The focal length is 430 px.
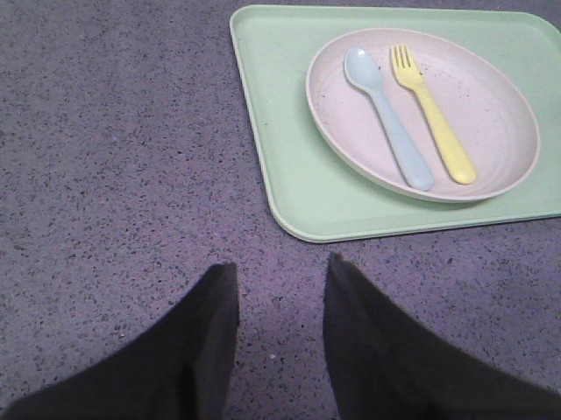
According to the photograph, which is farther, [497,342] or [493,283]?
[493,283]

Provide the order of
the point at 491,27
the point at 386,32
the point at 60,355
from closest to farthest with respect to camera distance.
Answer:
the point at 60,355
the point at 386,32
the point at 491,27

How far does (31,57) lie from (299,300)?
297 mm

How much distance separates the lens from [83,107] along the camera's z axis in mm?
338

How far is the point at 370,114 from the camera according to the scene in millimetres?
378

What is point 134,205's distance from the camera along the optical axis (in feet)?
0.969

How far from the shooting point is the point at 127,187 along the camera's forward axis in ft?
0.992

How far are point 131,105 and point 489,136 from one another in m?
0.307

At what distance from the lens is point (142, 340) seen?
7.7cm

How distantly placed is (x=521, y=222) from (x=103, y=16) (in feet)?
1.336

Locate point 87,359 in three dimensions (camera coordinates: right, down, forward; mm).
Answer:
(-106, 92, 236)

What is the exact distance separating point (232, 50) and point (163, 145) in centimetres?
13.3

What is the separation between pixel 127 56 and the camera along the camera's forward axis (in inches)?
14.92

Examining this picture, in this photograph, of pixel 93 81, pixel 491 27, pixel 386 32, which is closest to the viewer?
pixel 93 81

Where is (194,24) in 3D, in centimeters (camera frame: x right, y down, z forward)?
(-8.4, -16.1, 41.9)

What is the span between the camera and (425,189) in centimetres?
32.8

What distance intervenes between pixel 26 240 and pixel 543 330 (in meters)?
0.340

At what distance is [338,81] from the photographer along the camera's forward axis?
39.4cm

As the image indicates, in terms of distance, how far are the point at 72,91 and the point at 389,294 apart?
28.7cm

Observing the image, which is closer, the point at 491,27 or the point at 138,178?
the point at 138,178

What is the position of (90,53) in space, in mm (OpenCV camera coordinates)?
(-164, -118, 373)

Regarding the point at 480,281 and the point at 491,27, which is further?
the point at 491,27

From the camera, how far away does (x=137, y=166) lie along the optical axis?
0.314 m
